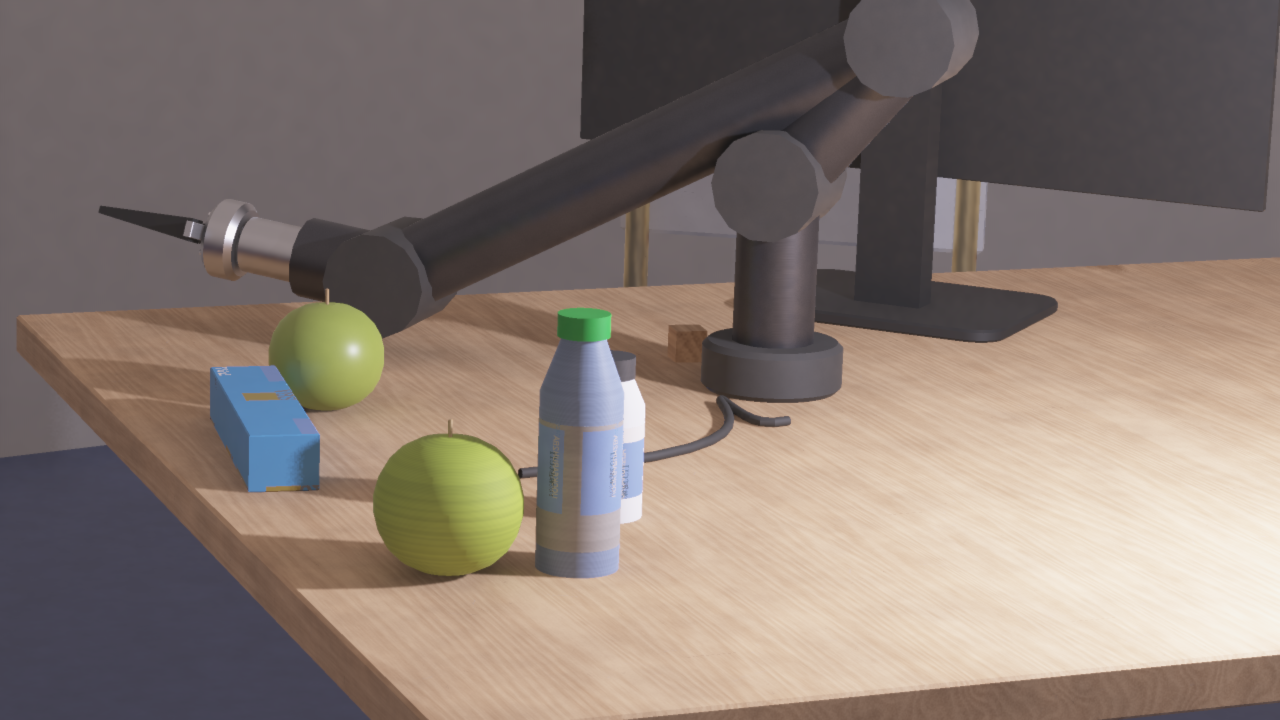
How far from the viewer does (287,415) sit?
2.02 metres

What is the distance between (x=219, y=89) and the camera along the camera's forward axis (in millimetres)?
5367

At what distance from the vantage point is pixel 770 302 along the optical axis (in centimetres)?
226.2

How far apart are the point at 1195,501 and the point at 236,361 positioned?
27.84 inches

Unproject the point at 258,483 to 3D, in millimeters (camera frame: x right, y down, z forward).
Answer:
(-232, 75, 1979)

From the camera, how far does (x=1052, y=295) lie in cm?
267.1

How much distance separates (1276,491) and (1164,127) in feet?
1.55

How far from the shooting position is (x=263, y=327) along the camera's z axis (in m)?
2.45

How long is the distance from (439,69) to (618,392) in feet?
12.59

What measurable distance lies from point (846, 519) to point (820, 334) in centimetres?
37.3

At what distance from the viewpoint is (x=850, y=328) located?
2515mm

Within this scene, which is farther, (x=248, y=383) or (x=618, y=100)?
(x=618, y=100)

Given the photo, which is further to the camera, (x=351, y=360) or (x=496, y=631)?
(x=351, y=360)

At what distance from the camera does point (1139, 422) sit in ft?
7.35

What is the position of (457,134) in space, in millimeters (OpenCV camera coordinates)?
(-317, -392, 5647)

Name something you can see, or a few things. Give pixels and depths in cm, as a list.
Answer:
- box (264, 429): 198.8 cm

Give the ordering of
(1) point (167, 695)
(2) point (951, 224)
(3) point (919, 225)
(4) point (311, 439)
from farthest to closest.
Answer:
(1) point (167, 695)
(2) point (951, 224)
(3) point (919, 225)
(4) point (311, 439)

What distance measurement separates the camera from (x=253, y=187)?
17.847 ft
